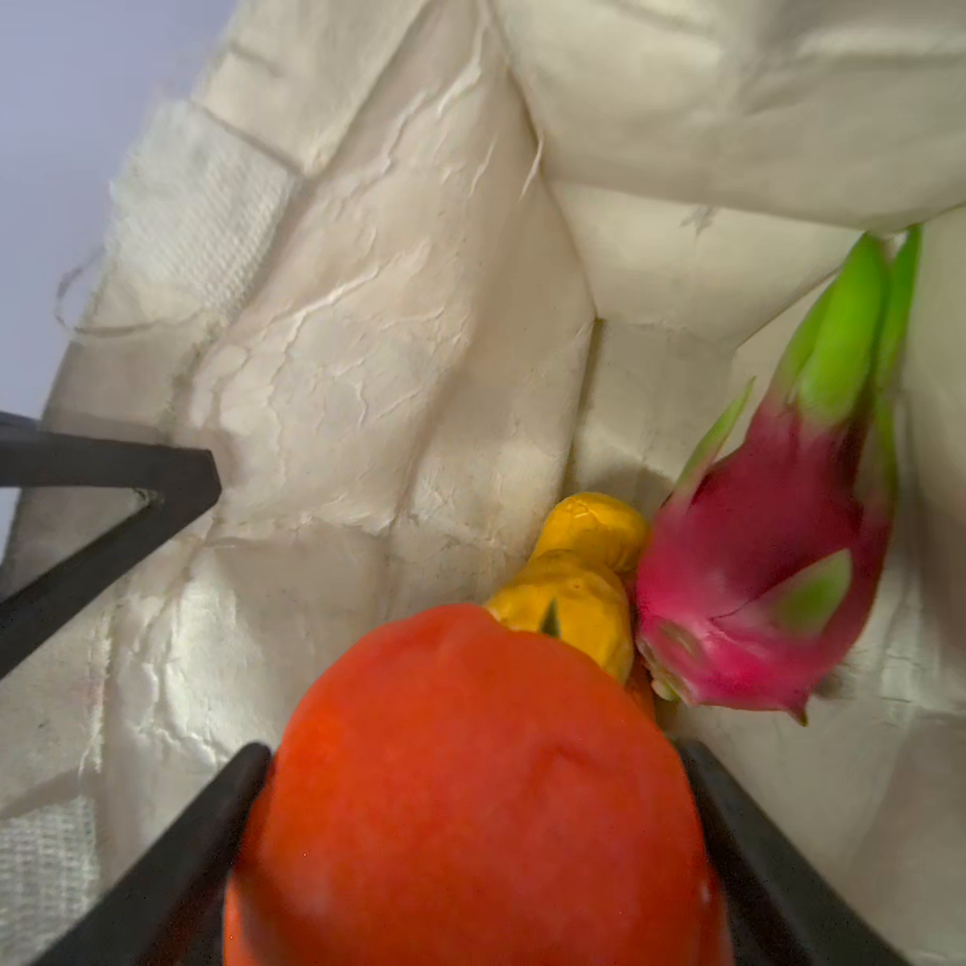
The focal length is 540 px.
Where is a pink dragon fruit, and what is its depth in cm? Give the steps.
Position in the image: (762, 561)
Opposite edges: (721, 705), (851, 251)
Span in pixels = √((851 − 721)² + (705 − 251)²) = 472 px
Physical span ≈ 17.5 cm
Distance = focal length × physical span ÷ span in pixels = 540 × 17.5 ÷ 472 = 20.0 cm
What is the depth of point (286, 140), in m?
0.133
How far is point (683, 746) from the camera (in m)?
0.089
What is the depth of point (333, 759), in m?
0.068
